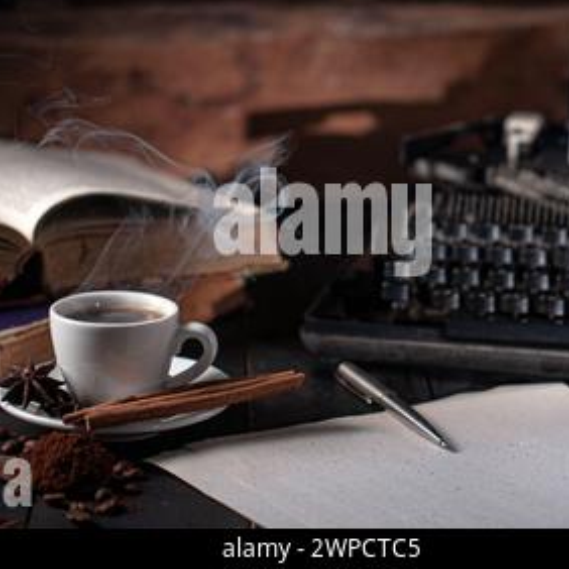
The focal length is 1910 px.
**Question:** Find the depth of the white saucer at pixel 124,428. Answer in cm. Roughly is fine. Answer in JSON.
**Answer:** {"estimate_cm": 95}

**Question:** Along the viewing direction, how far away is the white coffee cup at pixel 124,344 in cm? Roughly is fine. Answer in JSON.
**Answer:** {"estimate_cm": 96}

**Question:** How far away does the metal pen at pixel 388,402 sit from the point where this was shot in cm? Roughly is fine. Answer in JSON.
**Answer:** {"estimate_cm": 101}

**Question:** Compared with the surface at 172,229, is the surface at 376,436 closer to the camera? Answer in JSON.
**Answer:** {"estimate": true}

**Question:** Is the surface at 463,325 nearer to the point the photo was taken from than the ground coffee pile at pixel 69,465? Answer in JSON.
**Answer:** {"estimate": false}

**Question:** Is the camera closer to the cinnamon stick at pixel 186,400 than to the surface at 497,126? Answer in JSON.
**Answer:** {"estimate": true}

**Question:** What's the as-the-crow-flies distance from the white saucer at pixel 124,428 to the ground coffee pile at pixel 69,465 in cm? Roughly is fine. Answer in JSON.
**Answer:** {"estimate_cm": 5}

